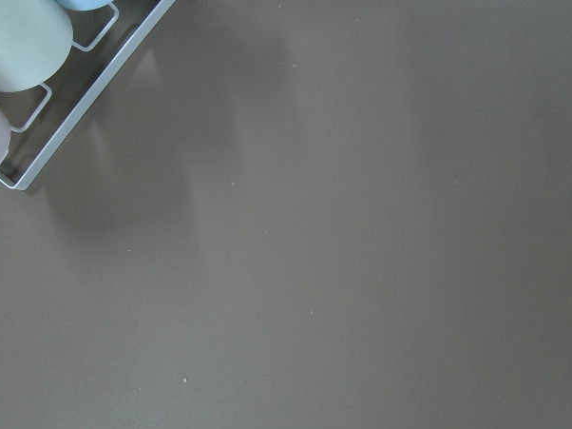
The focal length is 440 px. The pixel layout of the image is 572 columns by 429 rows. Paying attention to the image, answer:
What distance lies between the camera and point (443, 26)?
0.384 meters

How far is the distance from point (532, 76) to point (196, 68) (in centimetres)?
29.3

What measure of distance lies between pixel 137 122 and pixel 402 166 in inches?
9.39

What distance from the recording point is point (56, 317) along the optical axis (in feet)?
1.304

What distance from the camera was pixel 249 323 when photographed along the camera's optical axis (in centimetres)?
38.5

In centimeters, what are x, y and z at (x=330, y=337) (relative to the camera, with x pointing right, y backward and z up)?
(3.8, -38.0, -10.6)

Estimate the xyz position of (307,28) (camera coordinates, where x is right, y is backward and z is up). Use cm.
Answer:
(1.9, -39.3, 16.5)

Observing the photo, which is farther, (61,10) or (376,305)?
(376,305)

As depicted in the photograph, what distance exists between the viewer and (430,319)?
1.231ft

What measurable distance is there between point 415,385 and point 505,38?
308 millimetres

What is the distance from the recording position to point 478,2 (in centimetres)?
38.2

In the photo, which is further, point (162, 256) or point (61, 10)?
point (162, 256)

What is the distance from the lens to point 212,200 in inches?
15.42

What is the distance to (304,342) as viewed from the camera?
38.1cm

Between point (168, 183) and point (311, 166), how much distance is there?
5.01 inches

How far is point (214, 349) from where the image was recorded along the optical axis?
1.267 ft

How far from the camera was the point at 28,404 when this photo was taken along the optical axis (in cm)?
39.6

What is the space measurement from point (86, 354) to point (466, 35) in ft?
1.426

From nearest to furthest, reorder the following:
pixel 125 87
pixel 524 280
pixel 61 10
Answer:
1. pixel 61 10
2. pixel 524 280
3. pixel 125 87

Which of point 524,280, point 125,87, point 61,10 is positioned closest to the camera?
point 61,10

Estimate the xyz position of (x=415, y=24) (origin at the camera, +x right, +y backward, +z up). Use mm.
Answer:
(114, -386, 167)

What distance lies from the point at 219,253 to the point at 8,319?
0.662ft

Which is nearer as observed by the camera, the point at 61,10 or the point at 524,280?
the point at 61,10
